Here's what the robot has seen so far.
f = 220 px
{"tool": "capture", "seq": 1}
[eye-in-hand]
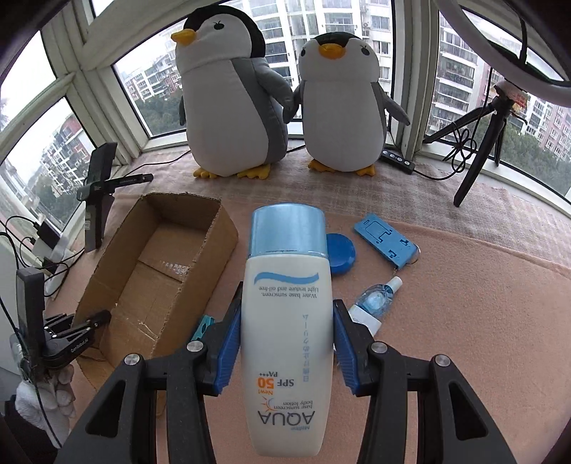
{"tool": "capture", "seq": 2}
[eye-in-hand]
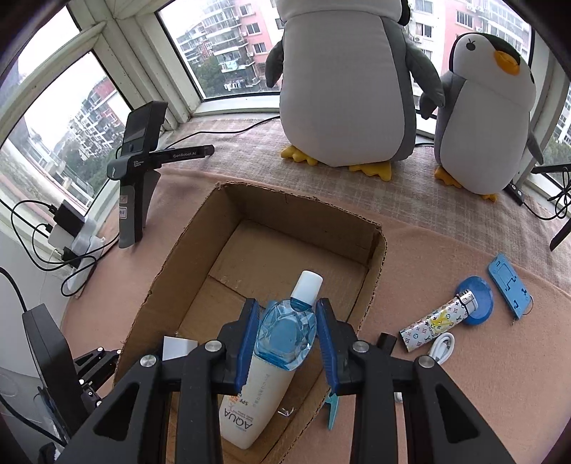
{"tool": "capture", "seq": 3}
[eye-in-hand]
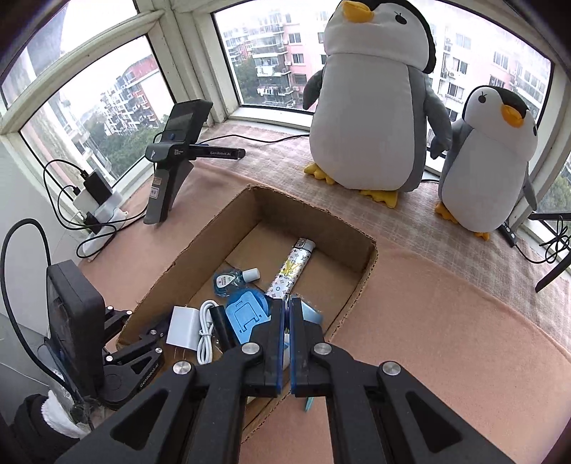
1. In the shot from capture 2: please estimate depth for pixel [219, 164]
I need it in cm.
31.9
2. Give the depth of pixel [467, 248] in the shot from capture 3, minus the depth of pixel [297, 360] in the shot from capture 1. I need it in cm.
14.3
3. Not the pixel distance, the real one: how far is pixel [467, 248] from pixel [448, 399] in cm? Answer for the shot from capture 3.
19.8
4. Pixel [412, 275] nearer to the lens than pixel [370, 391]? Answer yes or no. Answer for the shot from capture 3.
no
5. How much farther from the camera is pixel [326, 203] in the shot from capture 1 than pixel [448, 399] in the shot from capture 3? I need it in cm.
14.0
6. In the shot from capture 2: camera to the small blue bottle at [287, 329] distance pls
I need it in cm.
11.2
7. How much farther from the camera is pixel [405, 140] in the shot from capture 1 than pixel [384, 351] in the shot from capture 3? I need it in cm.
10.2
